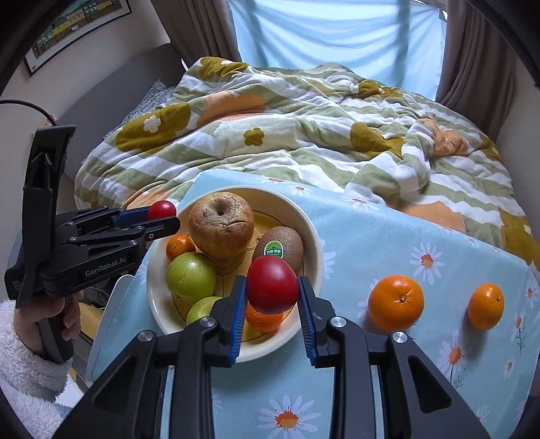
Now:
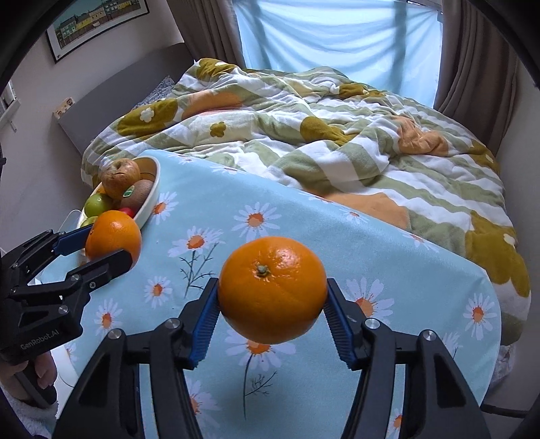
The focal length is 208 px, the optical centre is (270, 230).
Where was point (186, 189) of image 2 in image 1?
[334, 232]
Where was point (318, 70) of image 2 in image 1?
[327, 66]
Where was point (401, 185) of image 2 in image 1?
[444, 189]
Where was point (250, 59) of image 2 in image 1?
[244, 56]
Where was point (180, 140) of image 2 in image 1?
[204, 151]
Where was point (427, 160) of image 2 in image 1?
[454, 160]
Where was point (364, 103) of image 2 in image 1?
[386, 103]
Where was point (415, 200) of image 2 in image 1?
[461, 204]
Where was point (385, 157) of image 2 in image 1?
[428, 163]
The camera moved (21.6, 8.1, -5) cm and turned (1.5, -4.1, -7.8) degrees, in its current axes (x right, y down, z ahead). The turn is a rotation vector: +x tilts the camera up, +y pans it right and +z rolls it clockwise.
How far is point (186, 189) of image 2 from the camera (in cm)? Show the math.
Match in image 1: (334, 232)
Lens distortion: too large to triangulate
Depth: about 28.4 cm
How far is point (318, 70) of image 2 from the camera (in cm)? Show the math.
Match in image 1: (327, 66)
Lens distortion: too large to triangulate
Depth: about 86.5 cm
